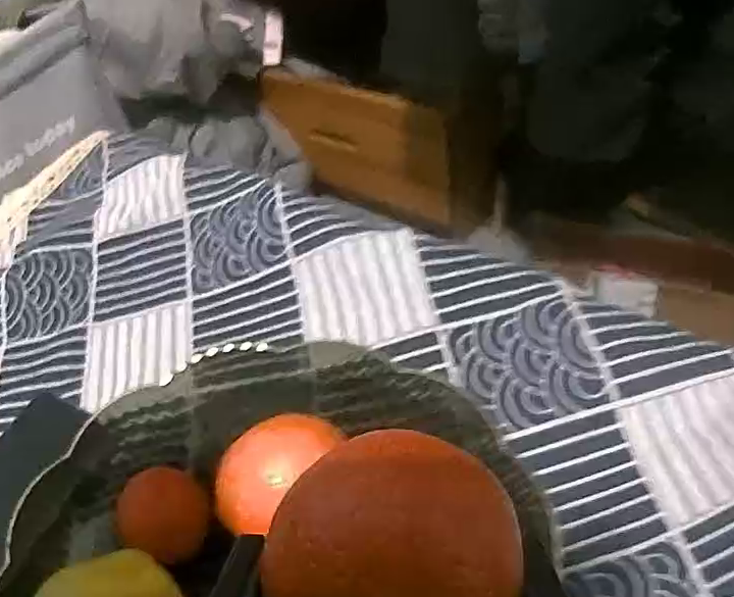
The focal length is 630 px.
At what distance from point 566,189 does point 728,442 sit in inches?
21.86

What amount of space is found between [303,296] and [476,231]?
1.947 ft

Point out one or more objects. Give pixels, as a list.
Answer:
- glass bowl [496, 452]

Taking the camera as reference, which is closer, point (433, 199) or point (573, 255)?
point (573, 255)

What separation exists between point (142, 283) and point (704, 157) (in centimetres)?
53.4

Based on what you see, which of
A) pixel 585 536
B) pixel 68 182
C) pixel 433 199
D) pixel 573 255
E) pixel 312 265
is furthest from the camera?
pixel 433 199

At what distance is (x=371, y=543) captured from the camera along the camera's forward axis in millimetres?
90

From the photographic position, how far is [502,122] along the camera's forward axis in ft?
2.74

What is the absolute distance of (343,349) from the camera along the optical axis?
32.1 centimetres

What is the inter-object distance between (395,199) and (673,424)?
678 millimetres

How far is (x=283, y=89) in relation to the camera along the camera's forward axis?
36.03 inches

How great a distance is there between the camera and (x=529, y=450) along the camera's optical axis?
0.28 metres

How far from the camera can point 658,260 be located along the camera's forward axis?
2.216ft

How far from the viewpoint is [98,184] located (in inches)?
18.86

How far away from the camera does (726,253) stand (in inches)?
25.66

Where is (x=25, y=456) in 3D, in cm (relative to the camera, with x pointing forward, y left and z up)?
(32.2, 20.1, -8.5)

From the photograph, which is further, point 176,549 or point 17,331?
point 17,331

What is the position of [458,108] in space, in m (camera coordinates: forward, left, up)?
(0.764, -0.112, 0.241)
